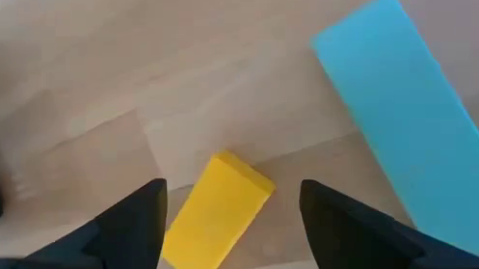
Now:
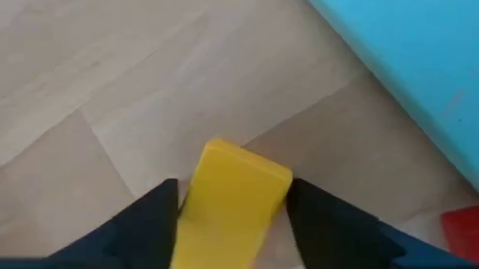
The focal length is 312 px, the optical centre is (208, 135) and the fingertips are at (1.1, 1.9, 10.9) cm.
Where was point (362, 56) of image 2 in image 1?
[354, 118]
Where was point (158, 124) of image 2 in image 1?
[192, 133]
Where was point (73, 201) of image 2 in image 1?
[117, 176]
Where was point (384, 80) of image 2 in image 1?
[367, 139]
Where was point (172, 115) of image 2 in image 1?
[204, 129]
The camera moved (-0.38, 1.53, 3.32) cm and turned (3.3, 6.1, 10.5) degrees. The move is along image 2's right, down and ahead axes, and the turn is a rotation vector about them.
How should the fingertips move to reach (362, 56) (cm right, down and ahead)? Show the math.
Same point in image 1: (354, 118)
Lens distortion: small
Without the rotation = (354, 118) rotated by (-3.3, -6.1, -10.5) degrees = (311, 114)
Disparity in y = 114 - 56 = 58 px
Pixels from centre = 114 - 135 = -21 px
Depth = (focal length × move down - pixels from centre × move ahead) / disparity = (312 × 1.53 - (-21) × 3.32) / 58 = (477.36 - (-69.72)) / 58 = 547.08 / 58 = 9.4 cm
Right of the camera = (x - centre x) × depth / focal length = (362 - 208) × 9.4 / 312 = 4.6 cm
Down from the camera = (y - centre y) × depth / focal length = (56 - 135) × 9.4 / 312 = -2.4 cm
Offset = (right, down, depth) - fingertips = (4.6, -2.4, 9.4) - (1.1, 1.9, 10.9) = (3.5, -4.3, -1.5) cm
Would the fingertips close on that exact spot? no
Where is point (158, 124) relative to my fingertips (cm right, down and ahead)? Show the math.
Same point in image 1: (192, 133)
Lens distortion: small
Without the rotation = (192, 133) rotated by (-3.3, -6.1, -10.5) degrees = (160, 157)
Disparity in y = 157 - 124 = 33 px
Pixels from centre = 157 - 135 = 22 px
Depth = (focal length × move down - pixels from centre × move ahead) / disparity = (312 × 1.53 - 22 × 3.32) / 33 = (477.36 - 73.04) / 33 = 404.32 / 33 = 12.3 cm
Right of the camera = (x - centre x) × depth / focal length = (158 - 208) × 12.3 / 312 = -2.0 cm
Down from the camera = (y - centre y) × depth / focal length = (124 - 135) × 12.3 / 312 = -0.4 cm
Offset = (right, down, depth) - fingertips = (-2.0, -0.4, 12.3) - (1.1, 1.9, 10.9) = (-3.1, -2.3, 1.4) cm
Would the fingertips close on that exact spot? no
